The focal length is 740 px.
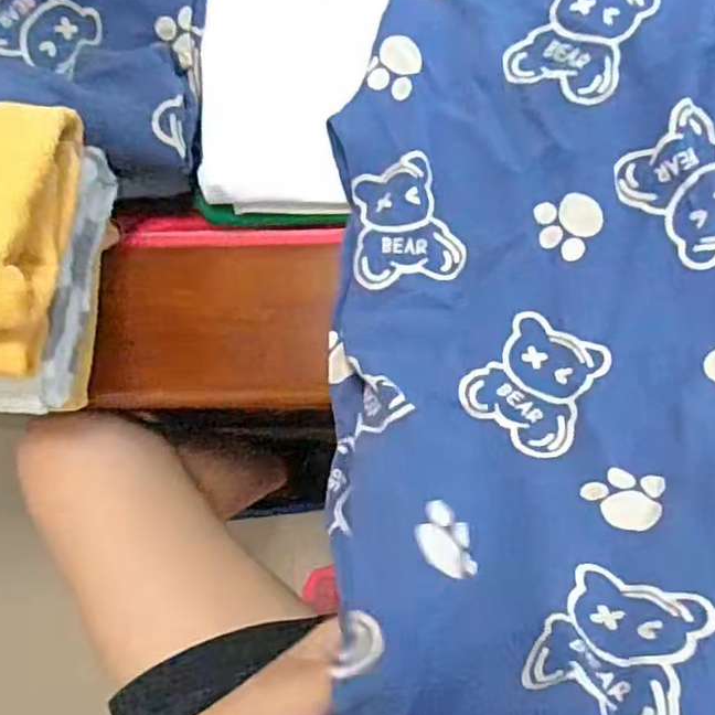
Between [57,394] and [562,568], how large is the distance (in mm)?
334

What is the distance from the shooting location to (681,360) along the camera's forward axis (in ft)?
1.54

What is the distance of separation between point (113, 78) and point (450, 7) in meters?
0.25

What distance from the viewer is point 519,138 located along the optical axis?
523mm

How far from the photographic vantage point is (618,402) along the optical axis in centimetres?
46.8

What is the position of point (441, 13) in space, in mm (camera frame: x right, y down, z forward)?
(61, -244, 531)

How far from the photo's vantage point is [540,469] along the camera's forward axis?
1.482ft

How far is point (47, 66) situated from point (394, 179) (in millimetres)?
264

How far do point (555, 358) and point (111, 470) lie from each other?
32.5cm

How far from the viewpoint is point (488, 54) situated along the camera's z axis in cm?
52.8

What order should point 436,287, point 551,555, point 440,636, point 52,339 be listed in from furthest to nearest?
point 436,287, point 52,339, point 551,555, point 440,636

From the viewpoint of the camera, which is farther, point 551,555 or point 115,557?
point 115,557

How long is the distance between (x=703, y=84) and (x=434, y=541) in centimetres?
35.9

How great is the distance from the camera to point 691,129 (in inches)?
19.26

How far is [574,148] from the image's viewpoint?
51.4 centimetres

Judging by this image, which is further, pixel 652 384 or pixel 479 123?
pixel 479 123

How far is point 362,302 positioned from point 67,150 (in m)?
0.20

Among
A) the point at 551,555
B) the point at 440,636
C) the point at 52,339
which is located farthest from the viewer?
the point at 52,339

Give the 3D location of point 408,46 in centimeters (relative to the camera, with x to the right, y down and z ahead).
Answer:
(3.7, -21.6, 52.0)

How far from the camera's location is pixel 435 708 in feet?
1.12

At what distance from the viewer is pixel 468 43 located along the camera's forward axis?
0.53 metres

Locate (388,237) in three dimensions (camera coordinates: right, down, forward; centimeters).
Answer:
(2.3, -8.3, 51.5)

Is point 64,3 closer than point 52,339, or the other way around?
point 52,339
